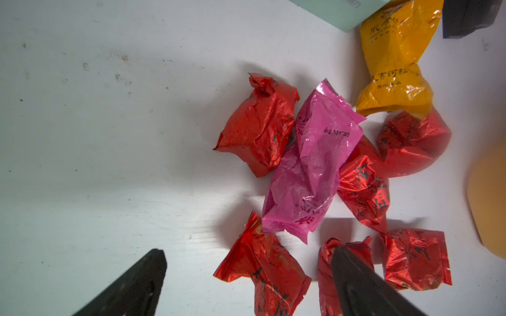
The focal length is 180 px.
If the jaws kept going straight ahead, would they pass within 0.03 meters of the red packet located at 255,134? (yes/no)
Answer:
no
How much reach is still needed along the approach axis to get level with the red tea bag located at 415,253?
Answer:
about 0.066 meters
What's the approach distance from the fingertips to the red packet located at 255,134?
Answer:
about 0.064 meters
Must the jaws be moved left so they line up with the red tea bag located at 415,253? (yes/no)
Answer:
no
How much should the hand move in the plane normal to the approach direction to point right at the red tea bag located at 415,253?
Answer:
0.181 meters to the right, 0.091 meters down
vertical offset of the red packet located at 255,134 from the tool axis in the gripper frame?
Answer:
0.041 meters up
